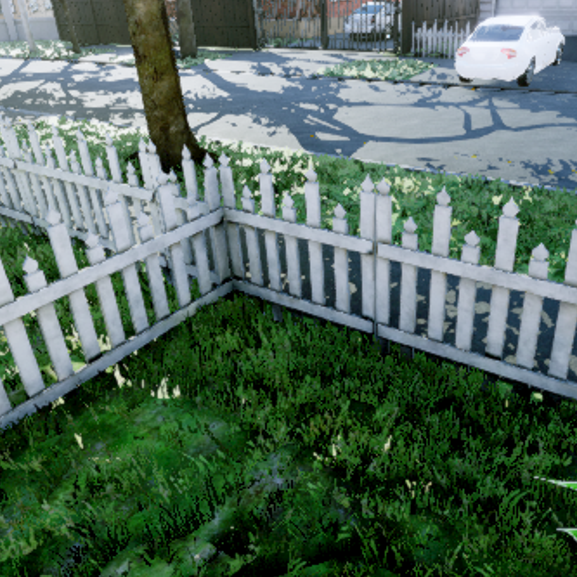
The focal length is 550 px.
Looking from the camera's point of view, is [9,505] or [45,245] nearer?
[9,505]

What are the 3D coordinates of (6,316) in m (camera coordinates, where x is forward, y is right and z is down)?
(3.00, -1.42, 0.14)

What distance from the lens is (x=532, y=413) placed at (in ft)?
9.76

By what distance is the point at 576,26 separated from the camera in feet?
54.2

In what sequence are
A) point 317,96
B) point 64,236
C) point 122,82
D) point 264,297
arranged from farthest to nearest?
point 122,82
point 317,96
point 264,297
point 64,236

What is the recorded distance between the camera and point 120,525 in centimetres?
263

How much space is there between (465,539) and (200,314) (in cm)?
236

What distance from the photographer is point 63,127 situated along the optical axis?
11142 millimetres

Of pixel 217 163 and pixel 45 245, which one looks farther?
pixel 217 163

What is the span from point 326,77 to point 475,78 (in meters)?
4.28

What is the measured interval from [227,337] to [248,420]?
2.52ft

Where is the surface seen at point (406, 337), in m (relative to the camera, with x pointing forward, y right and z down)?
(3.50, 0.77, 0.31)

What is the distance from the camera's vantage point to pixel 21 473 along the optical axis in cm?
296

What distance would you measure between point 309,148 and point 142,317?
6.12m

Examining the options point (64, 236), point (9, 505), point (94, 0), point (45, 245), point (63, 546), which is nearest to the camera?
point (63, 546)

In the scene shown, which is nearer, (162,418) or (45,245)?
(162,418)

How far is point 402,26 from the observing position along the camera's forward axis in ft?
58.9

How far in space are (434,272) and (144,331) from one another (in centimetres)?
192

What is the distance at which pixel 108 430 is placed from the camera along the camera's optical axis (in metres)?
3.18

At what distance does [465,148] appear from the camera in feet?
28.0

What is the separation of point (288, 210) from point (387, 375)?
1249mm

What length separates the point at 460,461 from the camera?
2634 mm

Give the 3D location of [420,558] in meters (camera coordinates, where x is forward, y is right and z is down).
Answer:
(2.32, 0.56, 1.13)
